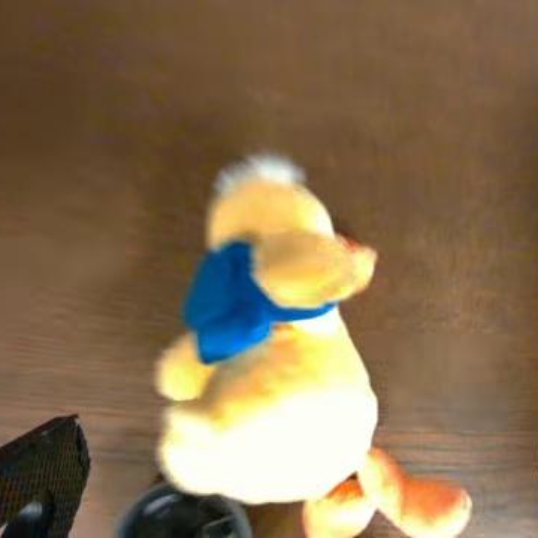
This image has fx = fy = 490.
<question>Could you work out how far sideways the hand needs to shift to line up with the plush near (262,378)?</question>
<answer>About 18mm to the left.</answer>
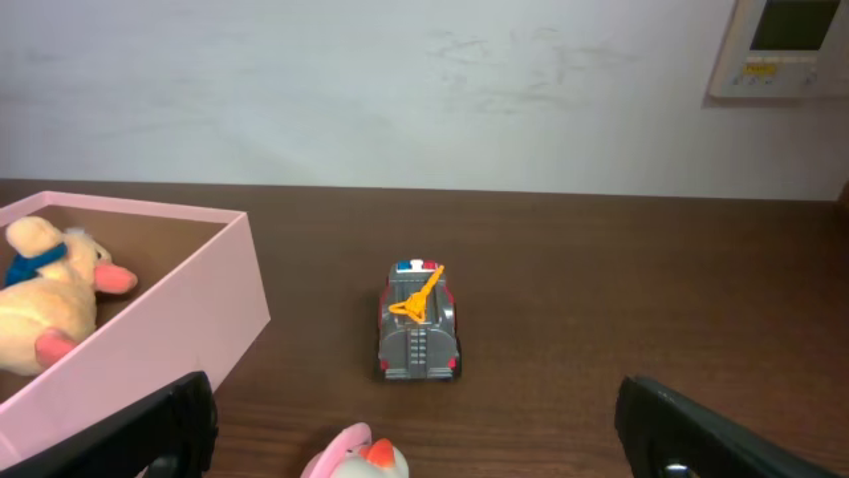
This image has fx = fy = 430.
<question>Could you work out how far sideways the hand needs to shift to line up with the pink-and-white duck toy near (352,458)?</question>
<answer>About 36mm to the left.</answer>
